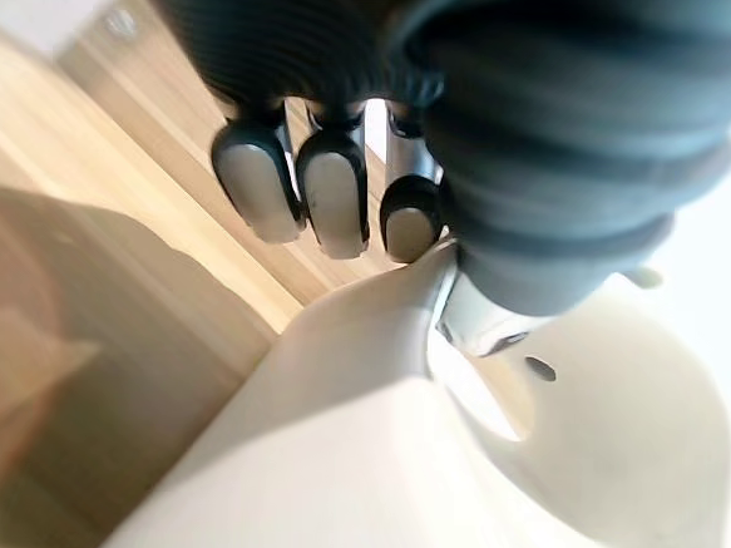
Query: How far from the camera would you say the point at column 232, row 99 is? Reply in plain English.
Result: Roughly 2.9 inches.
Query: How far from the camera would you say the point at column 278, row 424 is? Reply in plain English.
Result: Roughly 3.2 inches.
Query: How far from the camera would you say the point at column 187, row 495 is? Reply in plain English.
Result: Roughly 3.1 inches.
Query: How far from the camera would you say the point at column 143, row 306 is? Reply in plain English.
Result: Roughly 2.6 inches.
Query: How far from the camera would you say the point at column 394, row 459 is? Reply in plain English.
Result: Roughly 2.6 inches.
